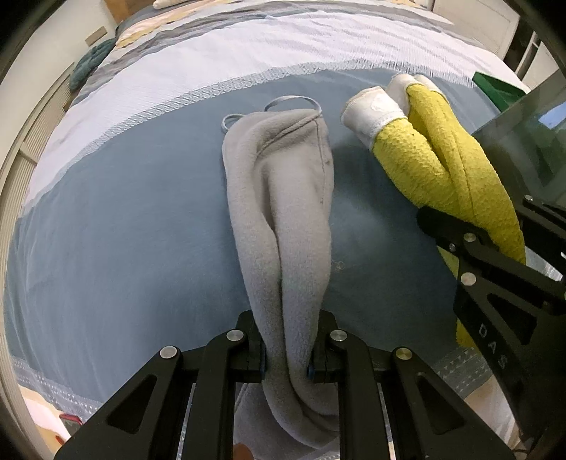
From the camera's viewpoint, the closer of point [231, 311] and the blue bedspread located at [124, 219] is point [231, 311].
Measured from the camera, the closer of point [290, 260] and point [302, 130] is point [290, 260].
Point [398, 231] and point [297, 423] differ in depth, and the closer of them is point [297, 423].
The camera sees point [298, 357] at a depth of 8 centimeters.
